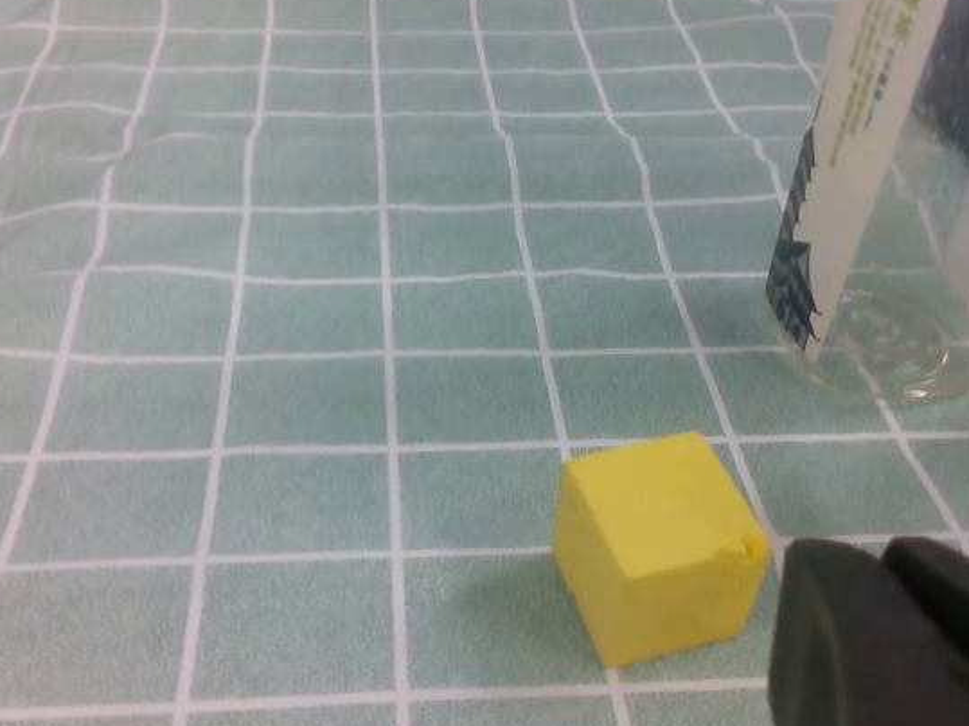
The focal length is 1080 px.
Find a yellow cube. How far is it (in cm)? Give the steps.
Pixel: (657, 547)
Endpoints: (634, 445), (690, 649)
Span in pixels = sqrt((690 - 634)**2 + (649 - 445)**2) = 212 px
Real span ~ 4.9 cm
Depth = focal length * real span / span in pixels = 1080 * 4.9 / 212 = 25.0 cm
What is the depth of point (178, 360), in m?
0.32
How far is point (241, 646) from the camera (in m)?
0.25
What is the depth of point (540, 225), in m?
0.38
